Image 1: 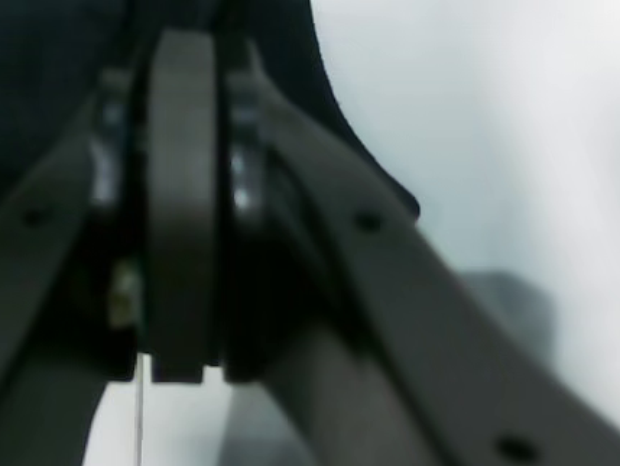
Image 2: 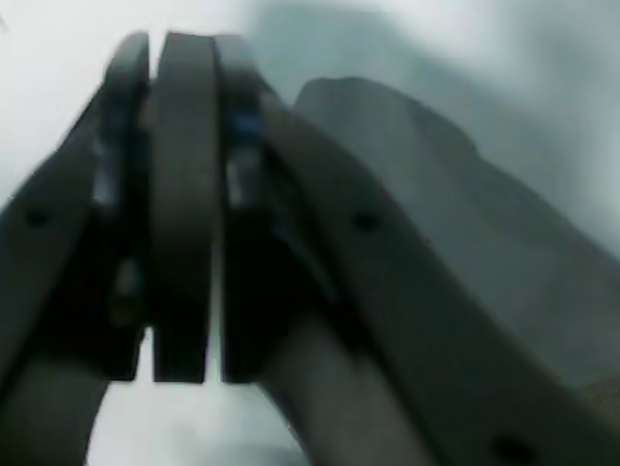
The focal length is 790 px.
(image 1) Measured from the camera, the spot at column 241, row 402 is 8.4 inches away.
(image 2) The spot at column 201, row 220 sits 3.4 inches from the camera.
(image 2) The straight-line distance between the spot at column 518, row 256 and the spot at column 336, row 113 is 1.6 inches.
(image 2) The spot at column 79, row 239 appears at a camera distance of 3.1 inches.
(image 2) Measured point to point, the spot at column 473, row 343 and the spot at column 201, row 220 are 1.2 inches apart.
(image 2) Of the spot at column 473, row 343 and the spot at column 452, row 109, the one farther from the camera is the spot at column 452, row 109.
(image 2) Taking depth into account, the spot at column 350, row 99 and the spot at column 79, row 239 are 3.2 inches apart.
